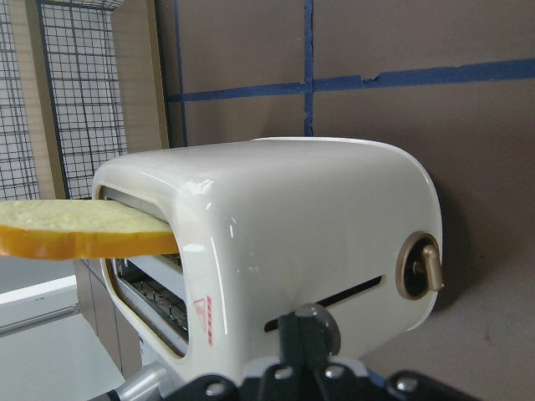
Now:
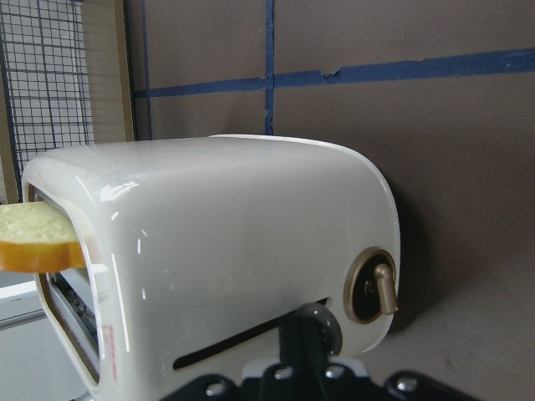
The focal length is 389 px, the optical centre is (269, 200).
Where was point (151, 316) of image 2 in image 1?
[246, 289]
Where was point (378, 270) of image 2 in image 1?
[425, 251]
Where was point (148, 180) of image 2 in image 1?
[231, 175]
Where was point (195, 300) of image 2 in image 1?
[280, 276]
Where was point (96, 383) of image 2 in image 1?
[179, 355]
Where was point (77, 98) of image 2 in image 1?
[109, 103]
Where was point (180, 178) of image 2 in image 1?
[257, 173]
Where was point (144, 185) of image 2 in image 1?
[229, 179]
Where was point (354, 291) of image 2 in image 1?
[404, 271]
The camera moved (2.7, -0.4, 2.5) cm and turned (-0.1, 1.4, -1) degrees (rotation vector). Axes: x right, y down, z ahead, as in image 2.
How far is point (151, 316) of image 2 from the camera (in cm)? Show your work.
In image 1: (246, 289)
Lens distortion: small
Without the rotation = (246, 289) rotated by (0.1, -1.4, 1) degrees = (235, 288)
Parallax in x = 235 - 151 = 84 px
Pixels from centre = 235 - 269 = -34 px
Depth = (focal length × move right - pixels from centre × move ahead) / parallax = (389 × 2.7 - (-34) × 2.5) / 84 = (1050.3 - (-85)) / 84 = 1135.3 / 84 = 13.5 cm
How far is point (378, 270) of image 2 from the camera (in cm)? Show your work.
In image 1: (425, 251)
Lens distortion: small
Without the rotation = (425, 251) rotated by (0.1, -1.4, 1) degrees = (413, 252)
Parallax in x = 413 - 378 = 35 px
Pixels from centre = 413 - 269 = 144 px
Depth = (focal length × move right - pixels from centre × move ahead) / parallax = (389 × 2.7 - 144 × 2.5) / 35 = (1050.3 - 360) / 35 = 690.3 / 35 = 19.7 cm
